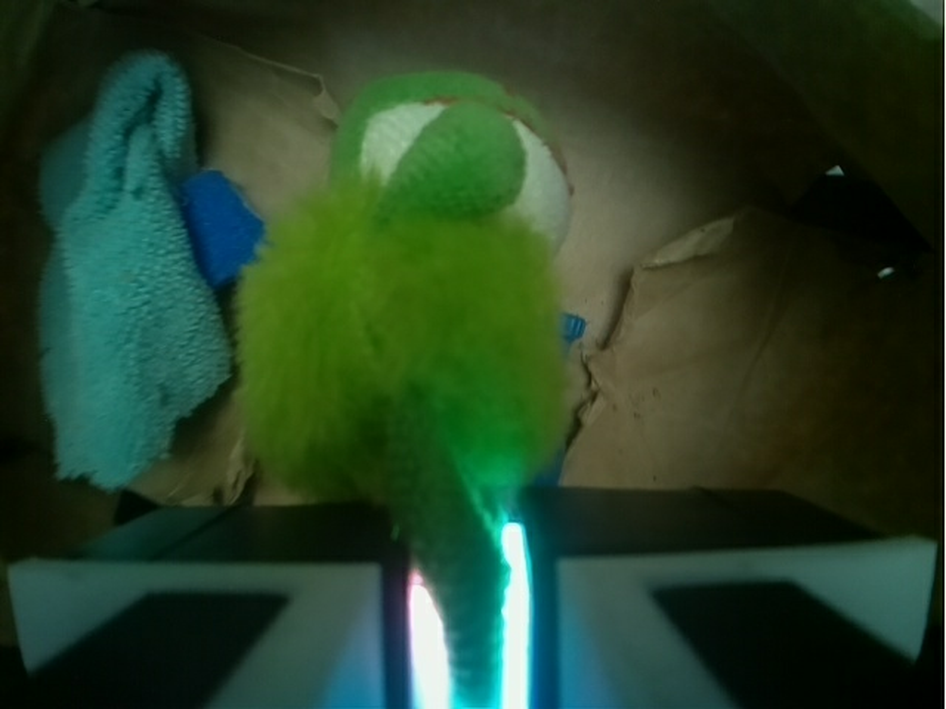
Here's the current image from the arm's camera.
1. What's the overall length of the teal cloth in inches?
It's 4 inches long.
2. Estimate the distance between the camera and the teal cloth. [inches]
Maybe 5 inches.
